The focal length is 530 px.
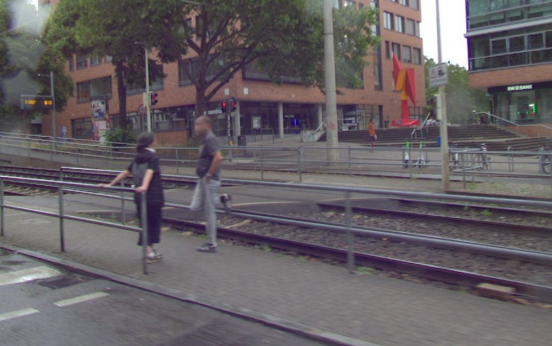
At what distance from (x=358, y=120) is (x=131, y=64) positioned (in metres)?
30.4

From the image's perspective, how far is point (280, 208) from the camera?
37.8 feet

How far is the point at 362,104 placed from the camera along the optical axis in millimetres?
54108

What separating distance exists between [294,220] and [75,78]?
4993cm

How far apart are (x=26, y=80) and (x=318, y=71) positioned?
82.7ft

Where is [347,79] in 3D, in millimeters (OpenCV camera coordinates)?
(3632, -4705, 27632)

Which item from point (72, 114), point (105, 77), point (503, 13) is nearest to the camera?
point (503, 13)

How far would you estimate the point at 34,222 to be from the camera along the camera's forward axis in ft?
33.0

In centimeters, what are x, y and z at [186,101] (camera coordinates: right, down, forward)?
(-753, -584, 4372)

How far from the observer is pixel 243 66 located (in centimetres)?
2826

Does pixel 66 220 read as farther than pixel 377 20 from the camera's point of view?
No

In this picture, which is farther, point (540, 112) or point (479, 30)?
point (540, 112)

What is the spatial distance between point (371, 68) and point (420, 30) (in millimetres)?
41876

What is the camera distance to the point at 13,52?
3918 cm

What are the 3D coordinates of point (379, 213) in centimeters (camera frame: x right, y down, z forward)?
(201, 75, 1077)

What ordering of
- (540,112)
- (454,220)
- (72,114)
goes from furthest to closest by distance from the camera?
(72,114), (540,112), (454,220)

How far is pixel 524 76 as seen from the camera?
3992 centimetres

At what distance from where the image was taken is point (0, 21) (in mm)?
39971

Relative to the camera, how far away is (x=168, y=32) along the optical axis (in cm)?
2609

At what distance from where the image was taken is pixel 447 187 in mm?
14273

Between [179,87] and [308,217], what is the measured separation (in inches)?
1375

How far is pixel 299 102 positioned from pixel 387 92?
1605cm

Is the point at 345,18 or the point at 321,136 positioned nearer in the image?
the point at 345,18
